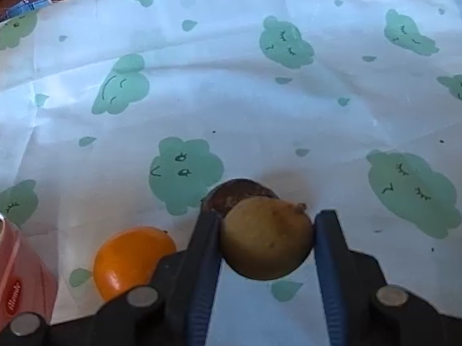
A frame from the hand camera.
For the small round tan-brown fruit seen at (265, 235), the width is 26mm.
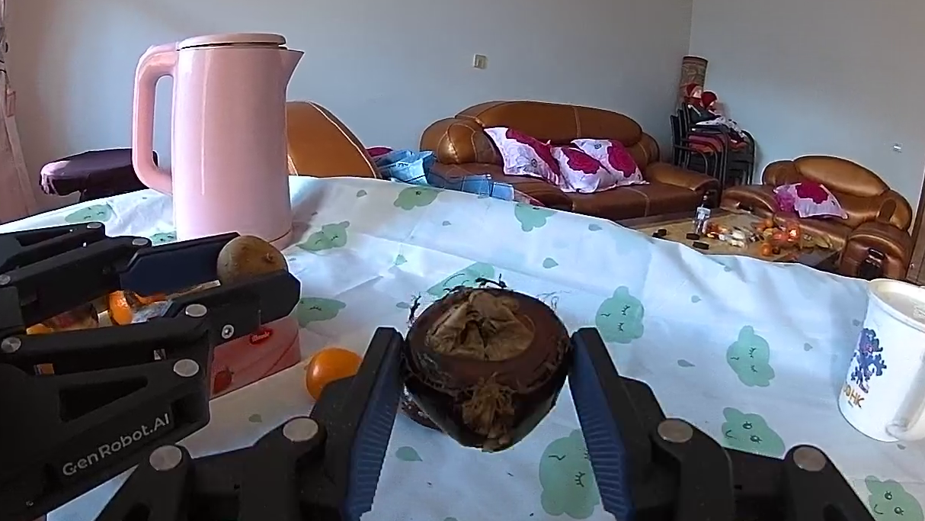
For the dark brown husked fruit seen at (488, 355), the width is 39mm.
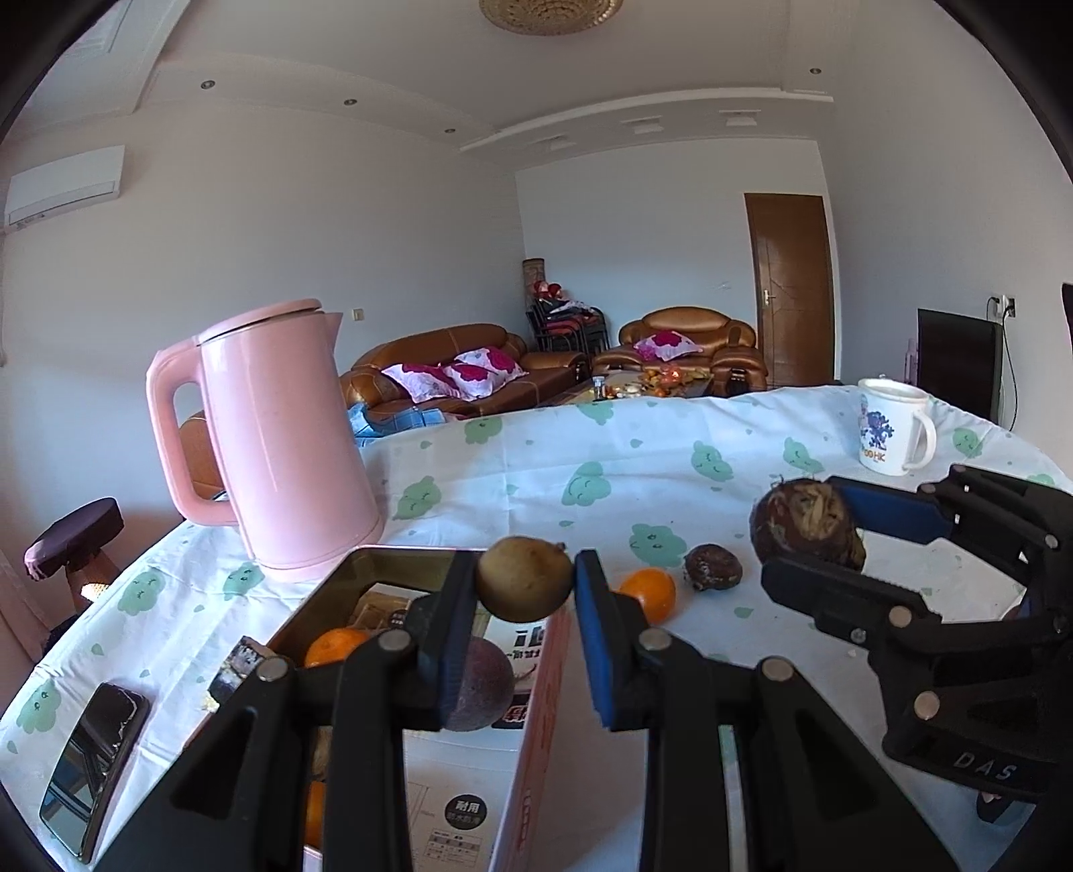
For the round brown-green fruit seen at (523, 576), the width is 26mm.
